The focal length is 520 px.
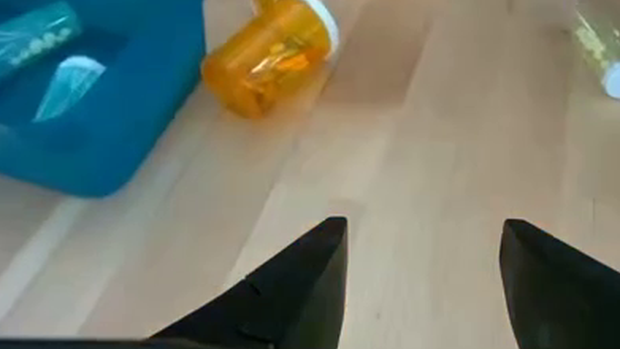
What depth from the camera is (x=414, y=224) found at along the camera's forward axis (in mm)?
248

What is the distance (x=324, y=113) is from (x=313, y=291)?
0.222m

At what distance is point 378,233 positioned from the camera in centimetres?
24.7

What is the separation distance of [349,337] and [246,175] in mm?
98

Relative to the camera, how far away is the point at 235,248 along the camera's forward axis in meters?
0.248

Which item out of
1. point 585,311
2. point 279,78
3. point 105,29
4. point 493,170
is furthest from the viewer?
point 105,29

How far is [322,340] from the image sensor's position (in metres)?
0.083

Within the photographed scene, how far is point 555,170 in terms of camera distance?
0.856ft

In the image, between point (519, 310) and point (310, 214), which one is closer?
point (519, 310)

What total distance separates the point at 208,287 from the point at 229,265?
0.043 feet

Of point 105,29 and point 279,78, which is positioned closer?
point 279,78

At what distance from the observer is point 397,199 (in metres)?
0.257

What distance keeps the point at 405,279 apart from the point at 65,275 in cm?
15.2

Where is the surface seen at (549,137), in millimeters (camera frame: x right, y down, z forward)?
(135, -21, 274)

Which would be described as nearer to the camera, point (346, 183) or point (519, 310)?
point (519, 310)

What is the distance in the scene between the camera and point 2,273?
24.8 cm

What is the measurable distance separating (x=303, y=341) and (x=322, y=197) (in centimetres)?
18.9

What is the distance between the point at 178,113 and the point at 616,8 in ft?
0.995

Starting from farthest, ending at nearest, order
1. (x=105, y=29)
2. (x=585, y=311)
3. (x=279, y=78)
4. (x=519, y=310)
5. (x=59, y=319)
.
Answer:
(x=105, y=29) > (x=279, y=78) > (x=59, y=319) > (x=519, y=310) > (x=585, y=311)

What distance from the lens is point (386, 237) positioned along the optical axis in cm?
24.6

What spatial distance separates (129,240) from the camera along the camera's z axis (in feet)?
0.832

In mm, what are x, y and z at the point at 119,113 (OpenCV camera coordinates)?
(-84, -28, 241)

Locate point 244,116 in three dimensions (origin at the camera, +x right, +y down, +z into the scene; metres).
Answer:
(-0.035, -0.032, 0.291)
